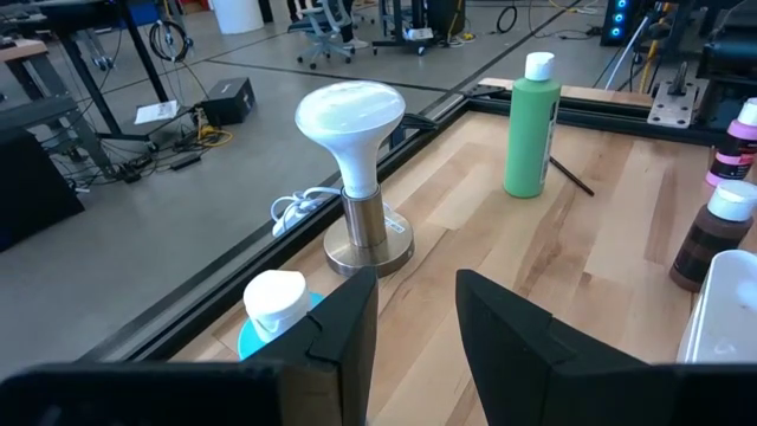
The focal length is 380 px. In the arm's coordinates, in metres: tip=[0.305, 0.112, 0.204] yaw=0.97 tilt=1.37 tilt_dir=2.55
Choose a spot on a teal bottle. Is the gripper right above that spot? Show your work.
Teal bottle: at (531, 140)
Where the gripper would land: below the image
Gap right in the image ≈ 0.152 m
Gap up in the image ≈ 0.323 m
Image right, in the arm's axes = (cos(yaw), sin(yaw)) = (cos(0.97), sin(0.97)) = (0.565, 0.825)
Image up, in the arm's axes = (-sin(yaw), cos(yaw)) = (-0.825, 0.565)
Move = gap right × image right + gap up × image up = 0.152 × (0.565, 0.825) + 0.323 × (-0.825, 0.565) = (-0.181, 0.308) m
Target = tip + move = (0.305, 0.112) + (-0.181, 0.308) = (0.124, 0.420) m
Distance to move = √((-0.181)² + 0.308²) = 0.357 m
Lined up (within 0.02 m)? 0.357 ≥ 0.02, so no
